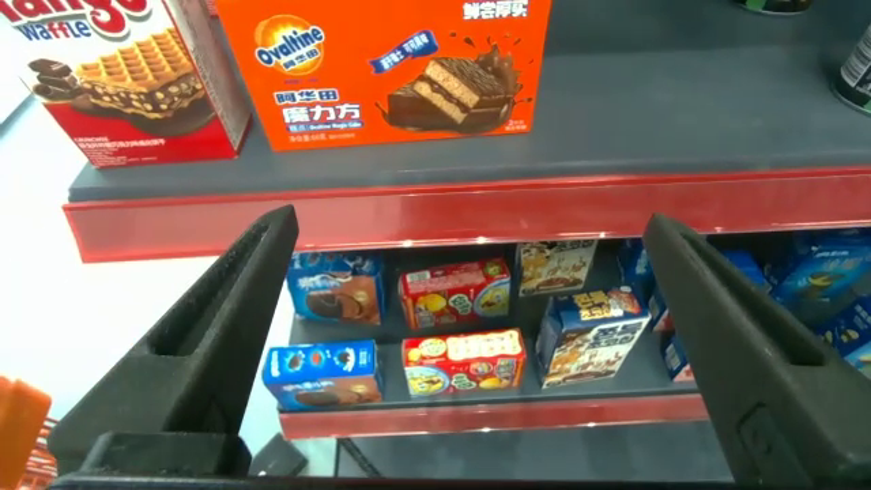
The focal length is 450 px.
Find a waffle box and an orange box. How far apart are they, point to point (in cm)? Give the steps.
Waffle box: at (125, 70), depth ≈ 23.4 cm
Orange box: at (379, 70), depth ≈ 24.7 cm
Gap across the image ≈ 13.1 cm
Depth gap = 24.7 - 23.4 = 1.3 cm
Distance = √(gap across the image² + depth gap²) = √(13.1² + 1.3²) = 13.2 cm
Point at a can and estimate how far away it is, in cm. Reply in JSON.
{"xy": [848, 76], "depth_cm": 31.5}
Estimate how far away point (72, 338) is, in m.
1.228
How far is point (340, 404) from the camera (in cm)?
57.7
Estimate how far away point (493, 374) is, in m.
0.561
